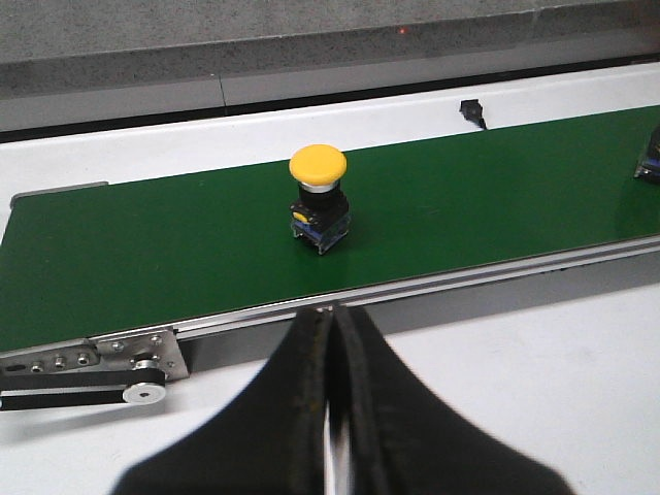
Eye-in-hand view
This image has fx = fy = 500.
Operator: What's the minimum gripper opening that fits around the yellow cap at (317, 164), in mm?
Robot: 35 mm
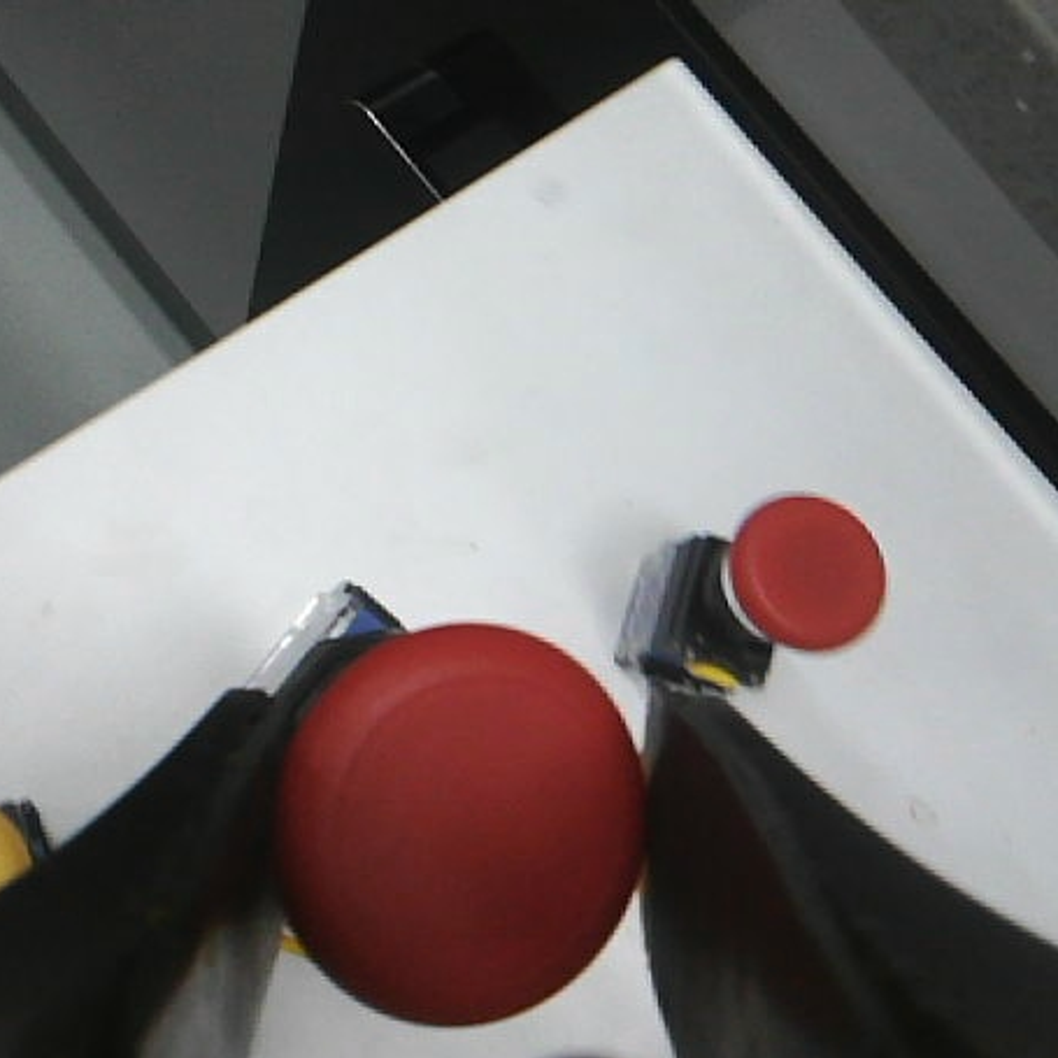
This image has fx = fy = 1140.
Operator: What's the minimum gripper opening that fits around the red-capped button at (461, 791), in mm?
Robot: 37 mm
